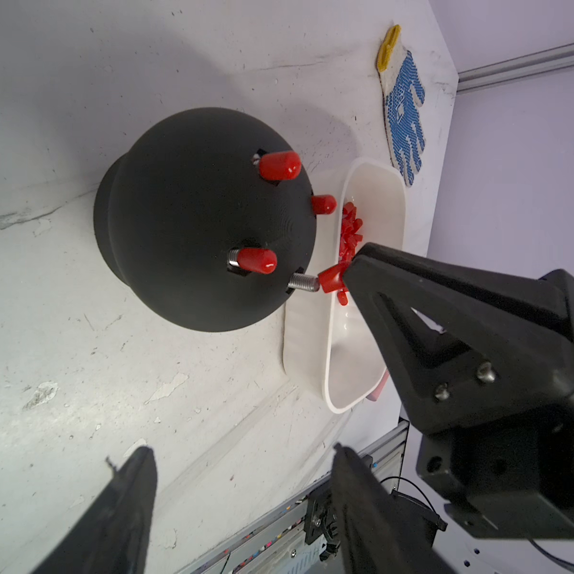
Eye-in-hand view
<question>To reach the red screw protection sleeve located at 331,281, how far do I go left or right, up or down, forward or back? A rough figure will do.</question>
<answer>4 centimetres to the right, then 2 centimetres up, then 8 centimetres forward</answer>
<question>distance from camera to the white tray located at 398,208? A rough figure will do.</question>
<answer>39 centimetres</answer>
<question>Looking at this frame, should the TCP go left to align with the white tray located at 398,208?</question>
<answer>No</answer>
